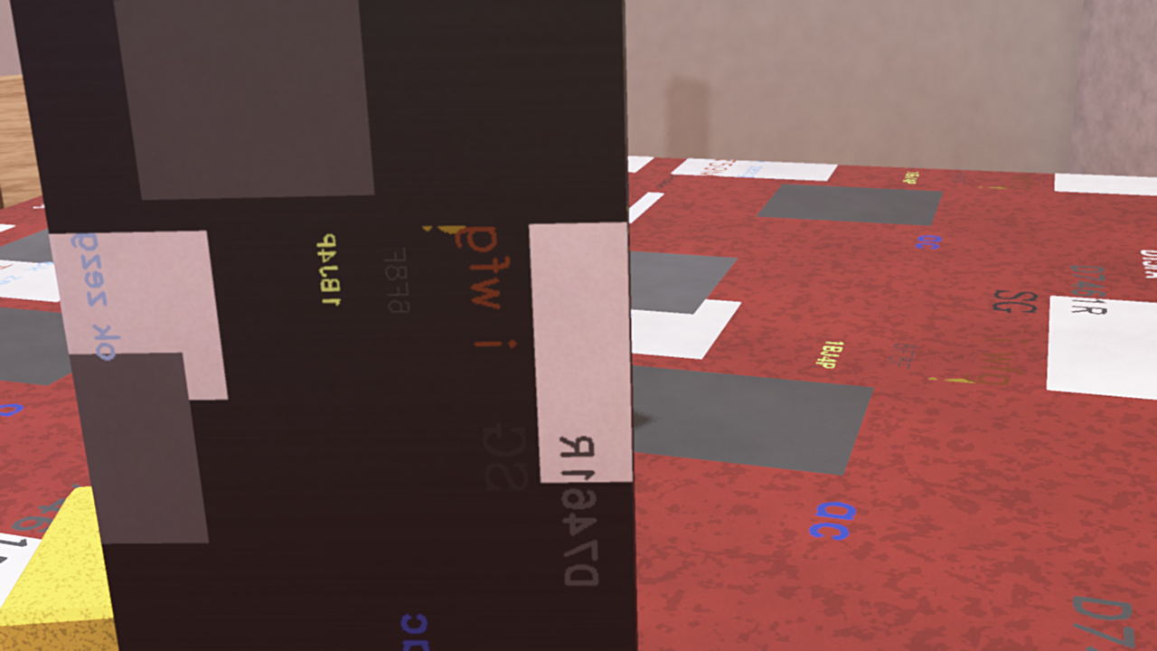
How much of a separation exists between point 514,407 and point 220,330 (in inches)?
1.80

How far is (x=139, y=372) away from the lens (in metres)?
0.20

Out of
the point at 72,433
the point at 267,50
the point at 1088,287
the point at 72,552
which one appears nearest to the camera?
the point at 267,50

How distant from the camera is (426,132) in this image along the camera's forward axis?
0.19 meters

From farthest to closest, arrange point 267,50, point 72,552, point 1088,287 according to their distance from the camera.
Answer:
point 1088,287, point 72,552, point 267,50

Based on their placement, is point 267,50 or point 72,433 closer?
point 267,50

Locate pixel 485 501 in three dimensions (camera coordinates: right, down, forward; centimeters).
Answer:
(-1.4, 2.7, 21.0)

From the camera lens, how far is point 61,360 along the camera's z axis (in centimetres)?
53.1

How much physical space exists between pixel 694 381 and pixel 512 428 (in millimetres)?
288

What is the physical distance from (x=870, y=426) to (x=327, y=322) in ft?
0.92

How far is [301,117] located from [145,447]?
5.9cm

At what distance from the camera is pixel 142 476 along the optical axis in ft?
0.69

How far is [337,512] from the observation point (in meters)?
0.21

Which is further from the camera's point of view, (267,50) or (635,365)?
(635,365)

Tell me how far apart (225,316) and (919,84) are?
4104 millimetres

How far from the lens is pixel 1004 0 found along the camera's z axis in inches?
160.34

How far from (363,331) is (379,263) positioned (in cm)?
1.1

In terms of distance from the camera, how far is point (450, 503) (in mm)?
210

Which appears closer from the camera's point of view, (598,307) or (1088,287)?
(598,307)

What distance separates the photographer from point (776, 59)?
395.1 cm

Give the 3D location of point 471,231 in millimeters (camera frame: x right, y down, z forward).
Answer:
(-16, -14, 195)

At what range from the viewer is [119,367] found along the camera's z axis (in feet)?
0.67

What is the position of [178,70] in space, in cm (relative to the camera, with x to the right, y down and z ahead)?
(-5.6, -3.6, 18.9)
